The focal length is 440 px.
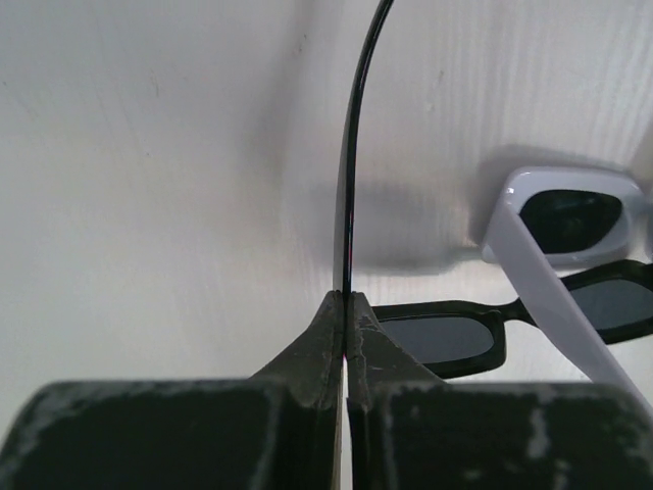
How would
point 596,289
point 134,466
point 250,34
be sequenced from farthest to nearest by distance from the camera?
point 596,289 → point 250,34 → point 134,466

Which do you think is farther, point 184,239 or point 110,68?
point 184,239

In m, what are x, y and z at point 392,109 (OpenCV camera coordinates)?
(0.023, -0.047, 0.152)

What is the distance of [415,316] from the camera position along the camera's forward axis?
0.194 m

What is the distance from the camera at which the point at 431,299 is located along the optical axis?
0.672 ft

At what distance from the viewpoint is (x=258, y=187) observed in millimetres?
166

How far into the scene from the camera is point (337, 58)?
0.142m

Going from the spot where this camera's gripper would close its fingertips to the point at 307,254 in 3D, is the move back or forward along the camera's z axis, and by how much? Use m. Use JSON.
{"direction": "forward", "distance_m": 0.036}

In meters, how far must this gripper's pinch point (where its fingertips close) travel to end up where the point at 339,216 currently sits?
0.038

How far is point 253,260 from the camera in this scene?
7.29 inches

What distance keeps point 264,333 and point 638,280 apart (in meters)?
0.170

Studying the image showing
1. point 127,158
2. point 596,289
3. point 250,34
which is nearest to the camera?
point 250,34

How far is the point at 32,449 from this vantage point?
0.032 metres

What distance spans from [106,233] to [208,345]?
0.071 metres

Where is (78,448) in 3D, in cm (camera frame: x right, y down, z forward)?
(-1.7, 1.4, 3.1)

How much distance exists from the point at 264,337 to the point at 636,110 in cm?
18.2

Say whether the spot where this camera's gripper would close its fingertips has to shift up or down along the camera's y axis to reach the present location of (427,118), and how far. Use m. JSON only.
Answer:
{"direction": "up", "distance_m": 0.063}

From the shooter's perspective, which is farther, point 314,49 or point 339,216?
point 339,216

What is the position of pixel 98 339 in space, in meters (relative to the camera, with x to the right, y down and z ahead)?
(-0.103, 0.043, 0.204)

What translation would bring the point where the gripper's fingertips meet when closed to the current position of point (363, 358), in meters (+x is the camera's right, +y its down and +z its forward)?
(0.001, 0.004, -0.063)

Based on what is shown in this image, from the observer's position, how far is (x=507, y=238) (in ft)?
0.569

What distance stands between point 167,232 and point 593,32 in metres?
0.168

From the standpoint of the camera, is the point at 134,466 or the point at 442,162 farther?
the point at 442,162

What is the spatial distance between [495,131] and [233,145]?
95mm

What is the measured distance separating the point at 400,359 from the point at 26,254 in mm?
160

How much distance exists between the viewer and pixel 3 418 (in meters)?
0.231

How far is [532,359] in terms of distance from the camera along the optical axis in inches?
9.19
